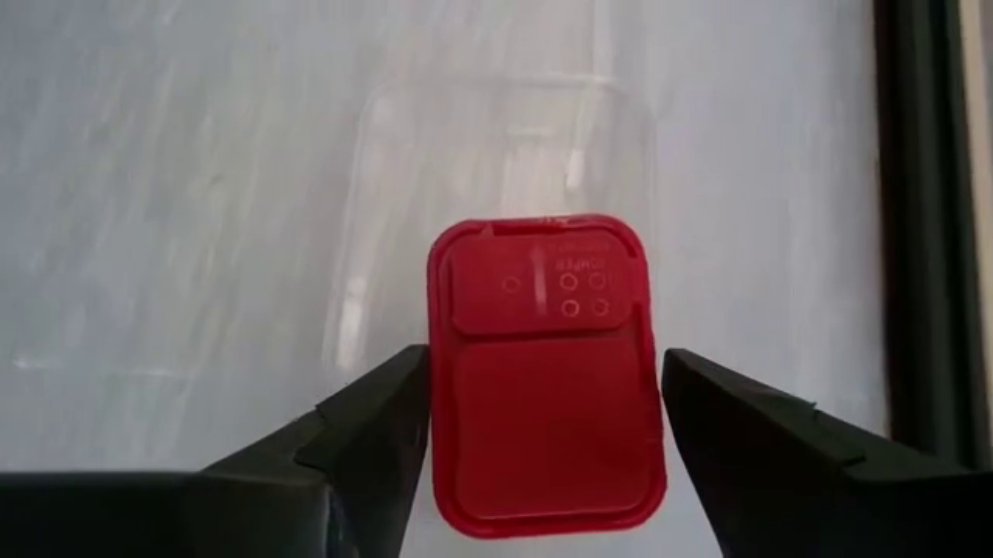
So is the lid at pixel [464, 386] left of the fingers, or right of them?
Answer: Left
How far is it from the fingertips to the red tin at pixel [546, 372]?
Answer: Approx. 6 mm
